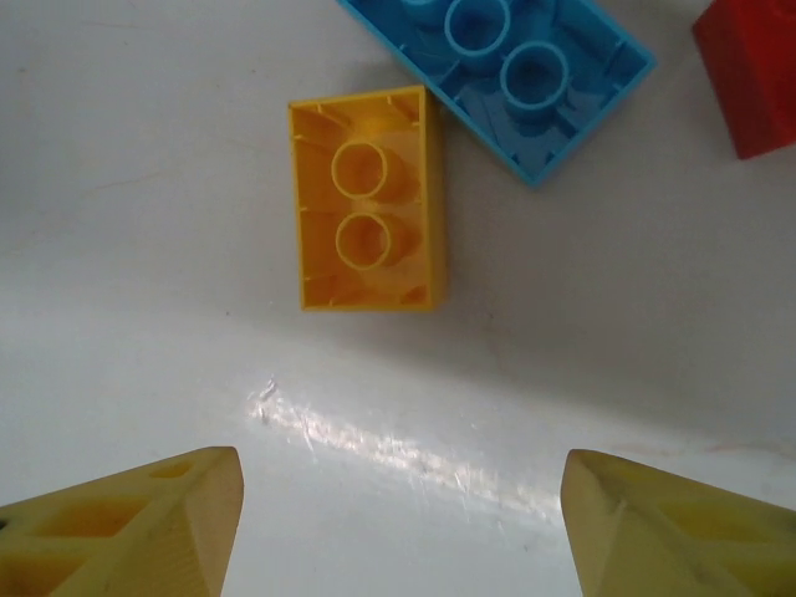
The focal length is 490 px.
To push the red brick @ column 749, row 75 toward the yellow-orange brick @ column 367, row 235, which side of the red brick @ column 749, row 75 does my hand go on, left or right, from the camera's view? right
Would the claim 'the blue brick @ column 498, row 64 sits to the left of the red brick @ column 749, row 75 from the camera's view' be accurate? yes
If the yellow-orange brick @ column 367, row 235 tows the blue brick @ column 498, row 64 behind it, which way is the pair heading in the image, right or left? left
